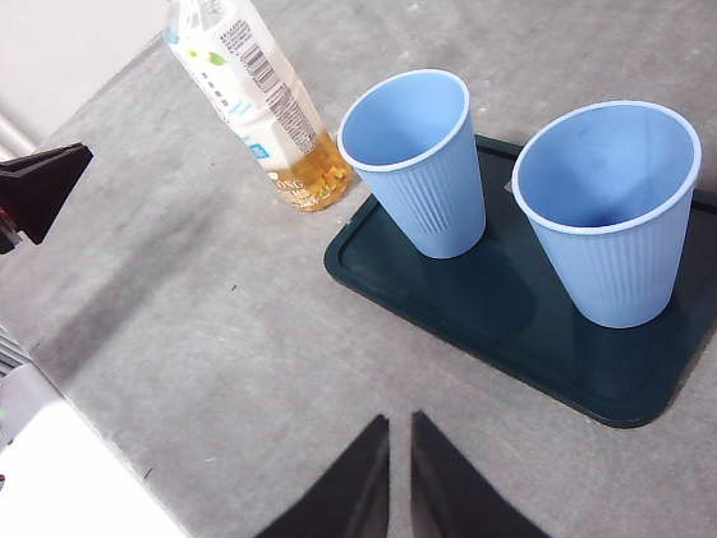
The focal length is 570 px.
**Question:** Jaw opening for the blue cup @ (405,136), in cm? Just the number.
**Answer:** 7.4

